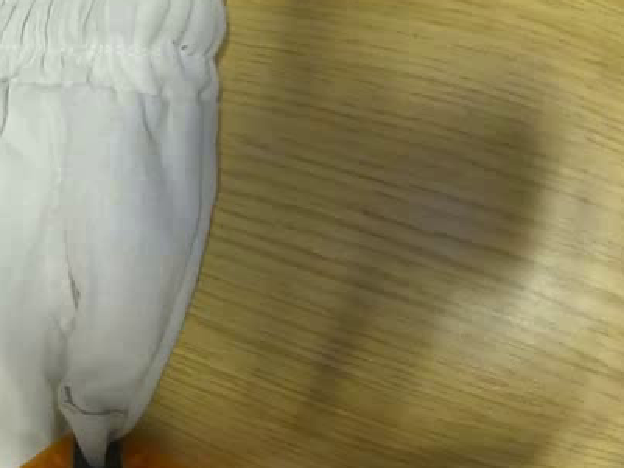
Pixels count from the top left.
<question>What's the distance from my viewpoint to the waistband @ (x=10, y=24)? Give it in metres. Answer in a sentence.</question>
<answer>In this image, the depth of the waistband @ (x=10, y=24) is roughly 0.13 m.</answer>
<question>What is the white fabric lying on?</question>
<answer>The white fabric is lying on a wood-grain surface.</answer>
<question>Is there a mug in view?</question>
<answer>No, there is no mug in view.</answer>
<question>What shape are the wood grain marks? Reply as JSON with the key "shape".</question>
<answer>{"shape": "long thin streaks"}</answer>
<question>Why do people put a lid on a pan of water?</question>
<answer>To make it boil faster</answer>
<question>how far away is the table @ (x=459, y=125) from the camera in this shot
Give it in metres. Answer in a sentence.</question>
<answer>The distance from the camera to the table @ (x=459, y=125) comes out to 0.11 m.</answer>
